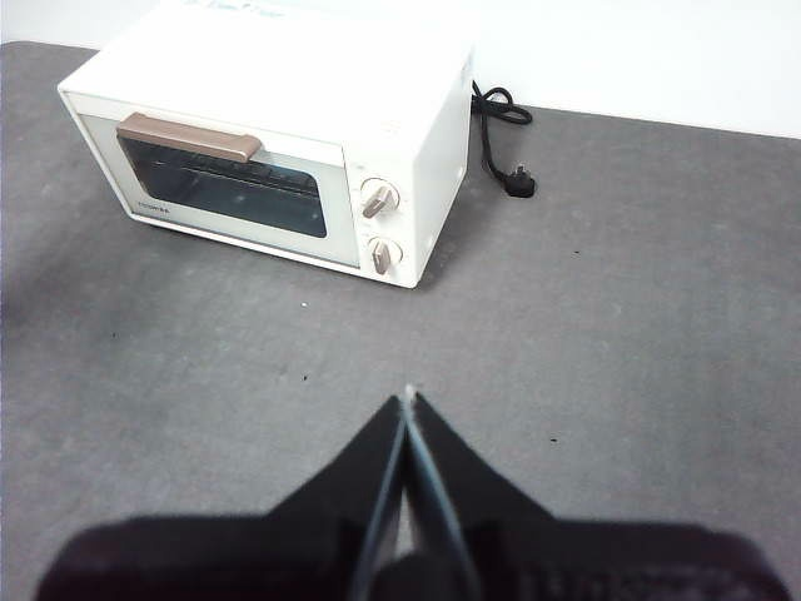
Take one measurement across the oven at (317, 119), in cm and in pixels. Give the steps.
Physical span ≈ 40.4 cm
Edges: (84, 64), (467, 156)
Span in pixels = √((467 - 84)² + (156 - 64)²) = 394 px
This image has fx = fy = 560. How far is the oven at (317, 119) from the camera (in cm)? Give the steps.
Depth = focal length × physical span / span in pixels = 560 × 40.4 / 394 = 57.4 cm
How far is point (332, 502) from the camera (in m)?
0.082
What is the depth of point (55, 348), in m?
0.587
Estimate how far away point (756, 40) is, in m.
0.708
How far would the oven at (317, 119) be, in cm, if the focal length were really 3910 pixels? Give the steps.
Depth = focal length × physical span / span in pixels = 3910 × 40.4 / 394 = 400.9 cm
